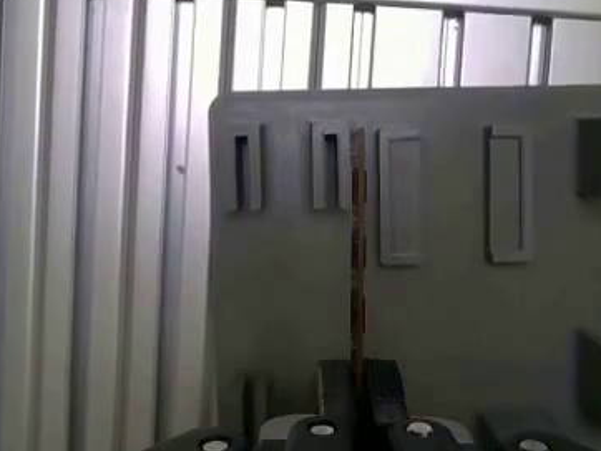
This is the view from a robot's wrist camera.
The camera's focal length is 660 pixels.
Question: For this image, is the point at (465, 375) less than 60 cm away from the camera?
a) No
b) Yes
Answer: b) Yes

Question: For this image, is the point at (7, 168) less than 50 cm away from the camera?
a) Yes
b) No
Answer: a) Yes

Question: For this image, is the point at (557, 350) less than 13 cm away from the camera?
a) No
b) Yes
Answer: a) No

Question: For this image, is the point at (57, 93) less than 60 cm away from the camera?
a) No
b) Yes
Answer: b) Yes

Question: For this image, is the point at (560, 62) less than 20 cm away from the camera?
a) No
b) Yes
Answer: a) No

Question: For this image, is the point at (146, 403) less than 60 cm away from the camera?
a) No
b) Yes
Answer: b) Yes

